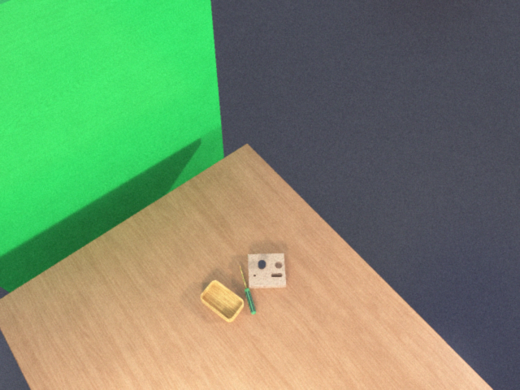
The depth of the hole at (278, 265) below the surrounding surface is 0.011 metres.
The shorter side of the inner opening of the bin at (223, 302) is 0.054 metres.
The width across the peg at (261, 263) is 0.021 metres.
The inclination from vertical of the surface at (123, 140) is 0 deg.
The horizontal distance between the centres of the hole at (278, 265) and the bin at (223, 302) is 0.167 metres.
